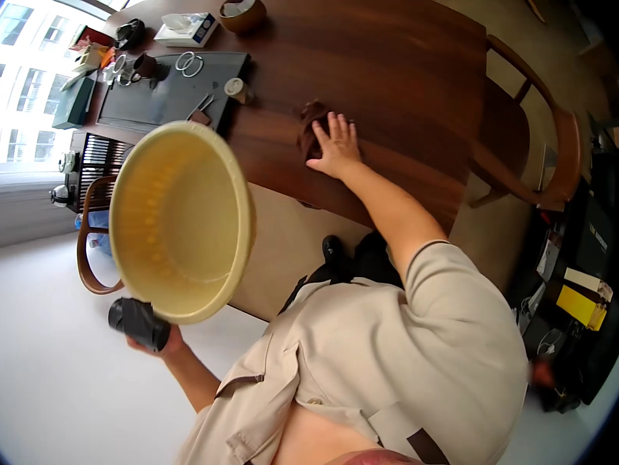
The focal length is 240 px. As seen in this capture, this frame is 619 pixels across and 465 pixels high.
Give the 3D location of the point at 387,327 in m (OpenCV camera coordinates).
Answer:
(0.078, 0.093, 0.215)

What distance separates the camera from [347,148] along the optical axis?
0.516 m

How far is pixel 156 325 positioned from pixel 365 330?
31.2 cm

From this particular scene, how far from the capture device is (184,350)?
1.215 ft

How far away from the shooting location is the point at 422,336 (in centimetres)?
17.7

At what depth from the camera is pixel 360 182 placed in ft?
1.465

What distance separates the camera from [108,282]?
0.995m

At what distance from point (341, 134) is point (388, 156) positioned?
0.400 ft

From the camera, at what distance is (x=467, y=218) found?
1.173 m

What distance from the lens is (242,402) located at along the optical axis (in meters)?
0.213

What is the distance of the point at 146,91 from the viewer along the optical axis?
24.54 inches

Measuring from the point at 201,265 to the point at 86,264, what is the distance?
1215 millimetres

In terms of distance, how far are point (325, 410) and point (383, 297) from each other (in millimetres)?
155

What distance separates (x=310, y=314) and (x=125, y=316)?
29.6 cm

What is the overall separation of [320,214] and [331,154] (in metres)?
0.907

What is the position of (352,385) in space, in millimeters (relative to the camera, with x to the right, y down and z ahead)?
(40, 133, 176)

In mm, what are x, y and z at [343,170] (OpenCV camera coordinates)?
(72, -128, 485)

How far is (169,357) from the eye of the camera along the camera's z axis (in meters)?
0.347
